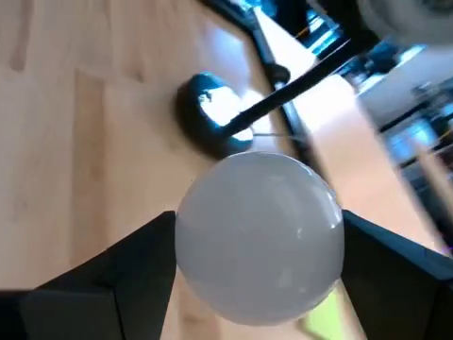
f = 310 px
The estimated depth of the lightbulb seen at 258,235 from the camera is 0.09 meters.
